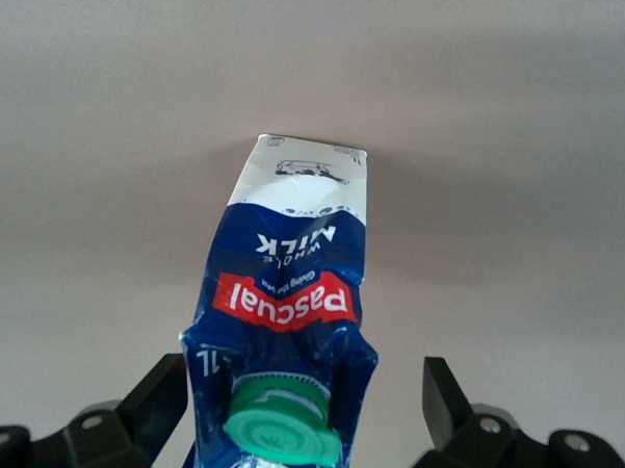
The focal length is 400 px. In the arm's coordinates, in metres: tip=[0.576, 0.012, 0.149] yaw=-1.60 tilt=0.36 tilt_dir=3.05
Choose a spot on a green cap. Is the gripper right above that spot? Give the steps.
Green cap: pixel (284, 434)
Spot straight below the gripper: (322, 205)
Gap right in the picture ≈ -0.003 m
Gap up in the picture ≈ 0.022 m (measured parallel to the ground, though from here the point appears below the landing spot)
Picture right, in the arm's axes = (cos(yaw), sin(yaw)) = (cos(-1.60), sin(-1.60)) = (-0.029, -1.000)
Picture up, in the arm's axes = (-sin(yaw), cos(yaw)) = (1.000, -0.029)
Move = gap right * picture right + gap up * picture up = -0.003 * (-0.029, -1.000) + 0.022 * (1.000, -0.029) = (0.022, 0.002) m
Target = tip + move = (0.576, 0.012) + (0.022, 0.002) = (0.598, 0.014) m
Length of the move = sqrt(0.022^2 + 0.002^2) = 0.022 m
Lined up (within 0.02 m)? 0.022 >= 0.02, so no
